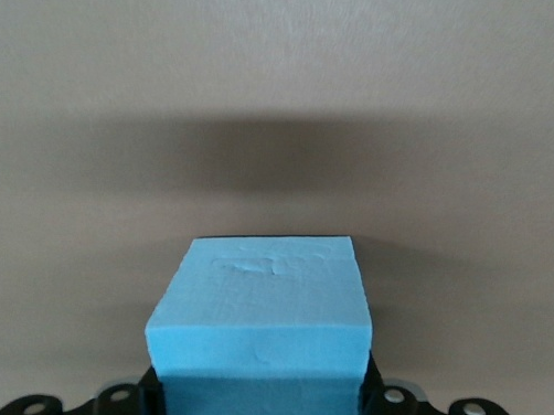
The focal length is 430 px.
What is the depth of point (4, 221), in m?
0.164
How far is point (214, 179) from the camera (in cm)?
15.7
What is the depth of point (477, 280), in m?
0.166
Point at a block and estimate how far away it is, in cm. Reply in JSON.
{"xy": [259, 328], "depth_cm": 11.4}
